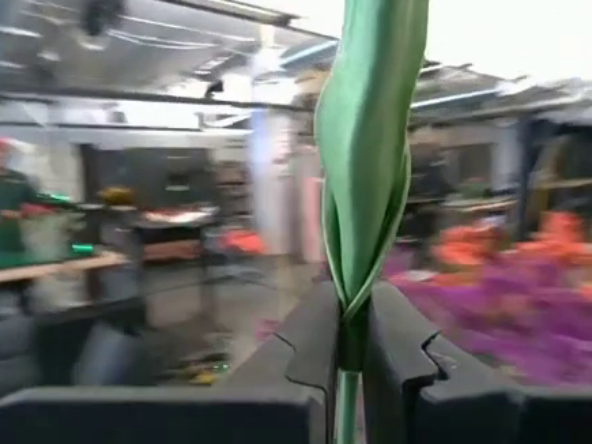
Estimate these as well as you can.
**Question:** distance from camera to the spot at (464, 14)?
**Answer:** 3.52 metres

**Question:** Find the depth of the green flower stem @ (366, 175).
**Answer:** 0.09 metres

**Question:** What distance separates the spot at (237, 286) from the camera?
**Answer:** 4.74 metres

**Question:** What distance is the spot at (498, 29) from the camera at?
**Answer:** 3.56 metres

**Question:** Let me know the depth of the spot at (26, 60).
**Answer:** 3.95 metres

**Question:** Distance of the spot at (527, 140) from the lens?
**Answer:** 1.04 metres

